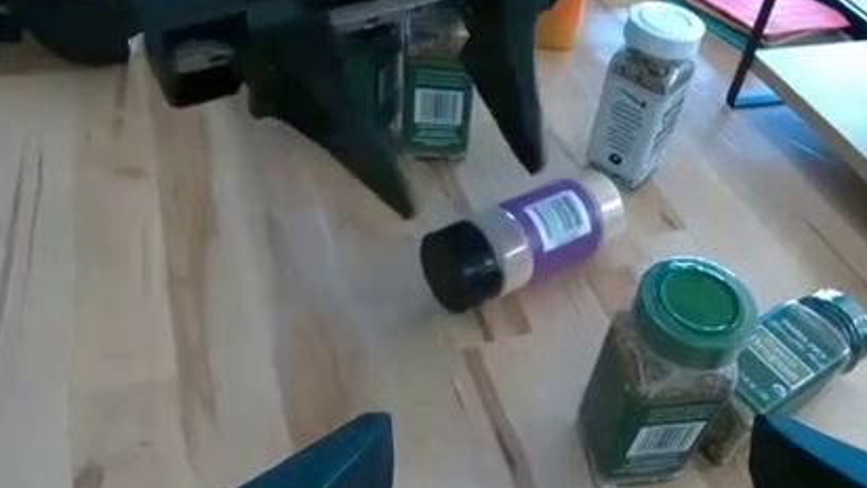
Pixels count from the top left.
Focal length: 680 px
How much jaw opening does the green-lidded jar at (663, 373) require? Give it in cm. Just the number.
5.2
What distance is the green-lidded jar at (663, 373) from the camera at? Give it in cm. Just the number.
25.1
depth from camera for the black lid at (464, 270)
Give it in cm. Just the number.
31.7
